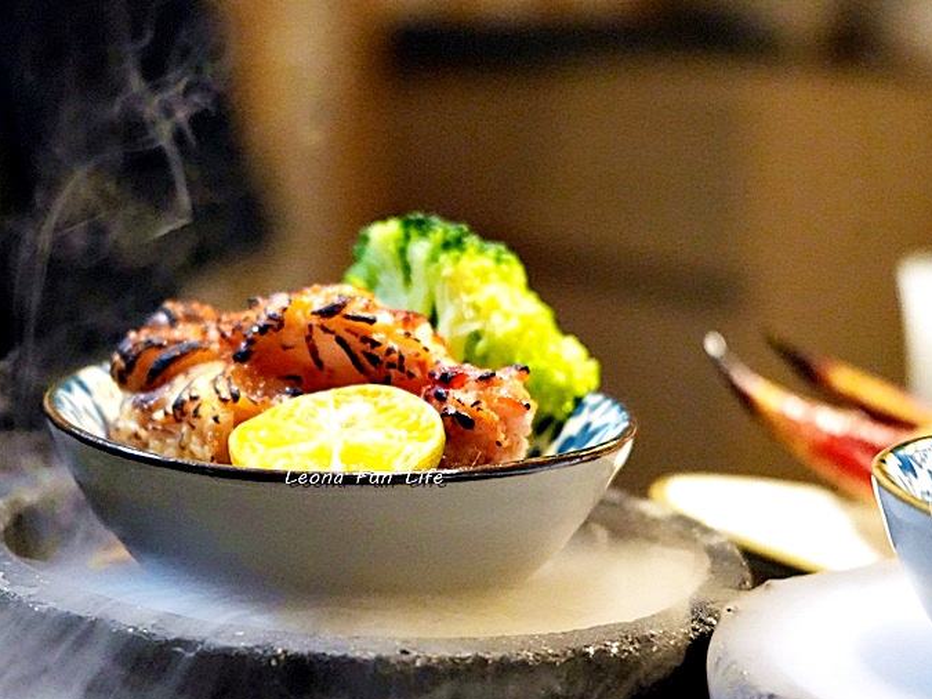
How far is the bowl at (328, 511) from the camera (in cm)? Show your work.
Edges: (46, 414), (633, 448)
Actual size: about 11.6 cm
Size in the image = sqrt((633 - 46)^2 + (448 - 414)^2) = 588 px
Focal length: about 2390 px
Depth = focal length * actual size / size in the image = 2390 * 11.6 / 588 = 47.1 cm
